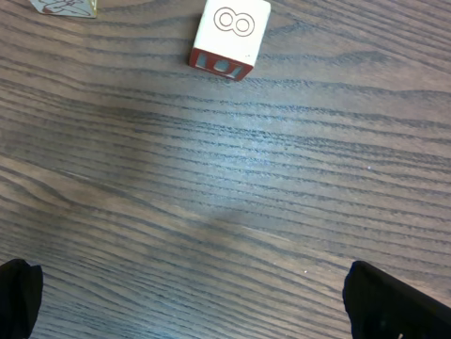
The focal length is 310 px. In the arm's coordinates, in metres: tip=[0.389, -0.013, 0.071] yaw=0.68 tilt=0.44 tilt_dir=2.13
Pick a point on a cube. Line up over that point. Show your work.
Cube: at (233, 23)
Going straight down, the gripper lands at: (171, 228)
Offset right in the picture ≈ 0.026 m
Offset up in the picture ≈ 0.101 m
Picture right, in the arm's axes = (cos(yaw), sin(yaw)) = (cos(0.68), sin(0.68)) = (0.778, 0.629)
Picture up, in the arm's axes = (-sin(yaw), cos(yaw)) = (-0.629, 0.778)
Move = offset right × picture right + offset up × picture up = 0.026 × (0.778, 0.629) + 0.101 × (-0.629, 0.778) = (-0.043, 0.095) m
New position = tip + move = (0.389, -0.013) + (-0.043, 0.095) = (0.346, 0.082) m
Distance to move = √((-0.043)² + 0.095²) = 0.104 m
Lined up already (within 0.02 m)? 0.104 ≥ 0.02, so no
